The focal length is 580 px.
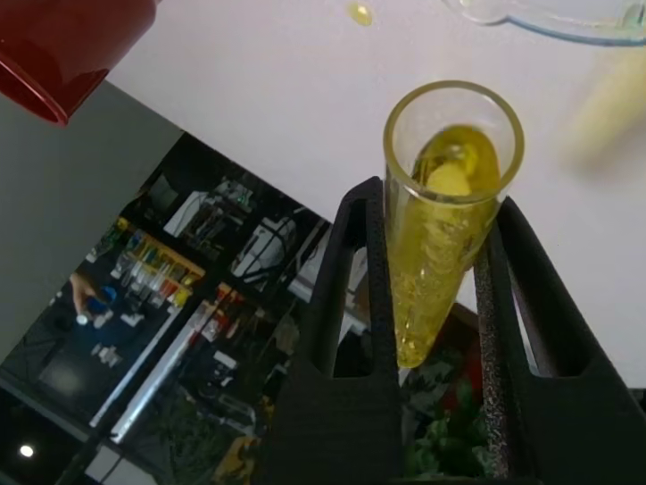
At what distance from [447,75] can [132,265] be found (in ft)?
7.48

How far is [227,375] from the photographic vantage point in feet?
8.92

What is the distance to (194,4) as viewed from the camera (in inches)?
11.92

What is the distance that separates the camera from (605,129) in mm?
191

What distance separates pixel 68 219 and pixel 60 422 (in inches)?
145.52

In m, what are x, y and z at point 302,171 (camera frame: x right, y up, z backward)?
(-0.014, 0.053, -0.429)

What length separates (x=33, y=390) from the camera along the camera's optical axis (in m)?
4.14

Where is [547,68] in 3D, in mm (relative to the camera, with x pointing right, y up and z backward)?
(75, 58, -183)

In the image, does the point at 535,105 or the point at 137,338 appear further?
the point at 137,338

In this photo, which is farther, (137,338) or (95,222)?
(137,338)

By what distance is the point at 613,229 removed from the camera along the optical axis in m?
0.24

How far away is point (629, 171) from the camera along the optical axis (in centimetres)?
20.2

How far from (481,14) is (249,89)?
9.91 inches

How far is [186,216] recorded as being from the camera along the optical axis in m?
2.91

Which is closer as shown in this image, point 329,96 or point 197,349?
point 329,96

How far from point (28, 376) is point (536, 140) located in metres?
4.53

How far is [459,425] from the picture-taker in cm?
234.5

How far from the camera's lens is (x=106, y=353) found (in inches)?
165.25

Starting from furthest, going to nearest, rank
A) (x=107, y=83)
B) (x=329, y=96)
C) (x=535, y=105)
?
(x=107, y=83) > (x=329, y=96) > (x=535, y=105)

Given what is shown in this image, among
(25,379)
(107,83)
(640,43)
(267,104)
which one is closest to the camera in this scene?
(640,43)

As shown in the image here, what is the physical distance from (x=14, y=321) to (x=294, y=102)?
0.69 m

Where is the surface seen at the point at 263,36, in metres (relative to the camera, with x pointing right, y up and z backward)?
(-0.029, 0.103, -0.287)

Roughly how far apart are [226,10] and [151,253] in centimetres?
213.7
